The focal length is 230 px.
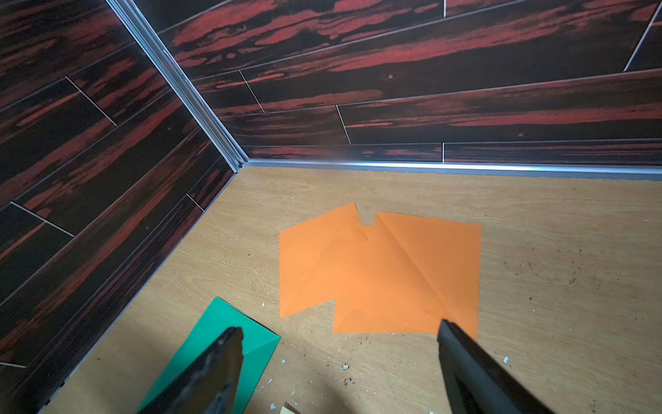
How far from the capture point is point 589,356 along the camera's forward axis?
0.267 m

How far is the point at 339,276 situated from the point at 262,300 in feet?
0.525

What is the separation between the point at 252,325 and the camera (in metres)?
0.423

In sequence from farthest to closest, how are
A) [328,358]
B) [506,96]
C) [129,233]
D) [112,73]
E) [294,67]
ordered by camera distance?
1. [129,233]
2. [112,73]
3. [294,67]
4. [506,96]
5. [328,358]

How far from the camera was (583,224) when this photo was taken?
0.354 meters

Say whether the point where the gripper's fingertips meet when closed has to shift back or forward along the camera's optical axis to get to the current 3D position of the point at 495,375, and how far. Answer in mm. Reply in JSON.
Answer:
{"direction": "back", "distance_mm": 29}

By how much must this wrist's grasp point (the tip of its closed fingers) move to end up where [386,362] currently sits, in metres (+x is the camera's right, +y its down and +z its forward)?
(0.071, 0.155, 0.229)

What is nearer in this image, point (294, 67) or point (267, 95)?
point (294, 67)

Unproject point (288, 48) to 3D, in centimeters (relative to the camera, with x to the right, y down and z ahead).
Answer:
(-9.5, -29.9, 47.5)

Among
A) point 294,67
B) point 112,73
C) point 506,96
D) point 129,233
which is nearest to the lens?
point 506,96

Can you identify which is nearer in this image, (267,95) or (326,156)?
(267,95)

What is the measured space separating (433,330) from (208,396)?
0.334m

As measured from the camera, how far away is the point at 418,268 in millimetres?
393

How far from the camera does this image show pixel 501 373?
0.222 feet

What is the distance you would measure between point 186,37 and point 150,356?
2.170 ft

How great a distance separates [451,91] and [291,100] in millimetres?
358

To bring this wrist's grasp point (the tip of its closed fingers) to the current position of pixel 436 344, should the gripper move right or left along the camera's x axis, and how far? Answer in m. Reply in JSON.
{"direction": "right", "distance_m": 0.139}

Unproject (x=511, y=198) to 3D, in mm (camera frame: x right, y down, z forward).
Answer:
(318, -10, 417)

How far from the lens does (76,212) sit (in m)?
0.526

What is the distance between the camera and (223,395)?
0.268ft

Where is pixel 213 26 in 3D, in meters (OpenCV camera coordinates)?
(-0.267, -0.365, 0.506)

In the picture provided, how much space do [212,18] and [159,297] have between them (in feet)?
1.954

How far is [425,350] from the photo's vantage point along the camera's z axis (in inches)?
12.56

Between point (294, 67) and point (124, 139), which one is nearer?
point (294, 67)

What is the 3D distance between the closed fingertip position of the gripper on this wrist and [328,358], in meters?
0.305

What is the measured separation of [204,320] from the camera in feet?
1.525

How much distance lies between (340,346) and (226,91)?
0.650 metres
